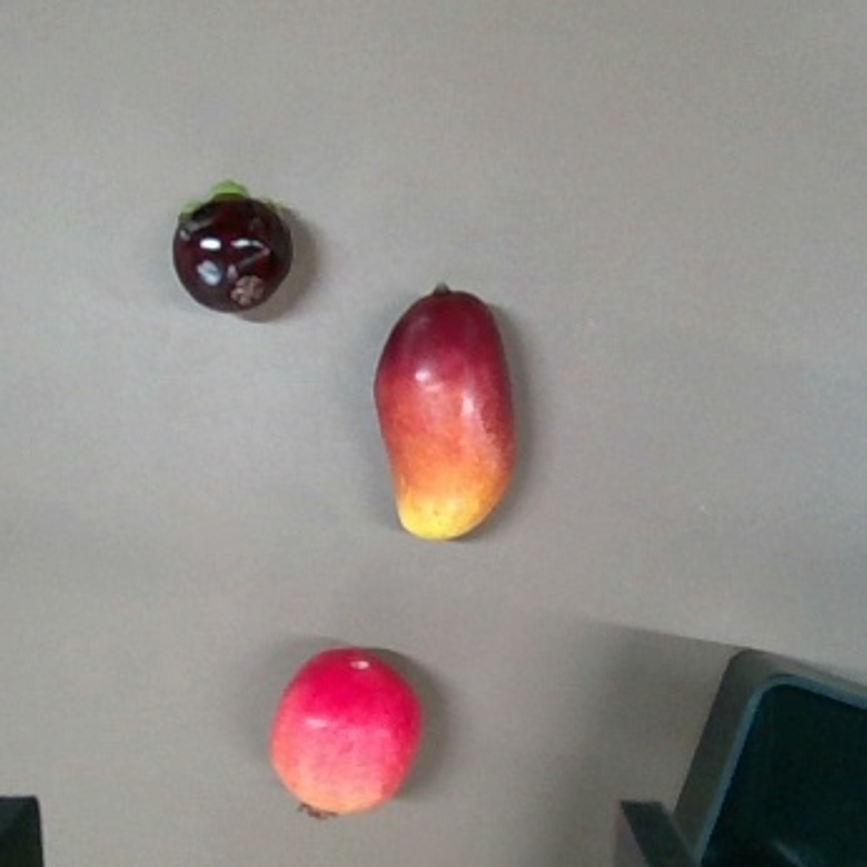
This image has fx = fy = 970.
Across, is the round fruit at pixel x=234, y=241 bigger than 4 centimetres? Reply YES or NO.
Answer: YES
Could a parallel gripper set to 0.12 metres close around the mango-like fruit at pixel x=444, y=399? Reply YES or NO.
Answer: YES
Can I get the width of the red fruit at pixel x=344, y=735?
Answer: about 7.3 centimetres
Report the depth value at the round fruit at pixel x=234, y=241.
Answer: about 48.2 centimetres
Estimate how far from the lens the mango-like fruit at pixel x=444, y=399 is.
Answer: about 45.8 centimetres
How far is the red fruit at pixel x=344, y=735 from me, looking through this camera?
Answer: about 46.3 centimetres
